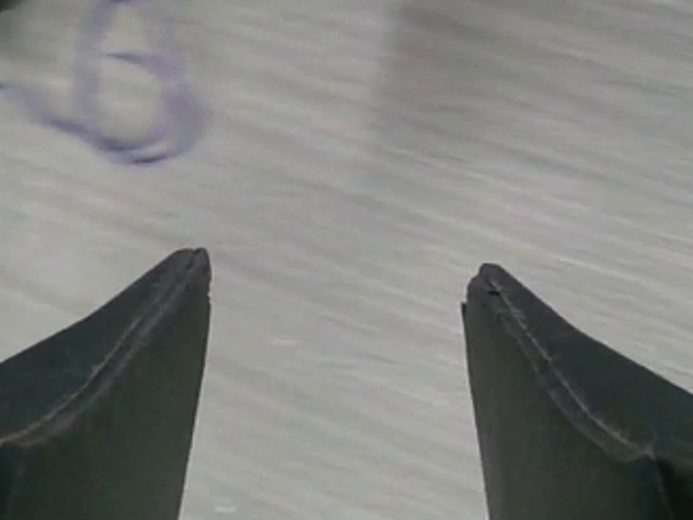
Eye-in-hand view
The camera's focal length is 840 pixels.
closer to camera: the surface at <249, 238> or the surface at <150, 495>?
The surface at <150, 495>, I think.
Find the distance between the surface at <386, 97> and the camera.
Approximately 262 mm.
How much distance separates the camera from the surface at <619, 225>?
Depth: 256 mm.
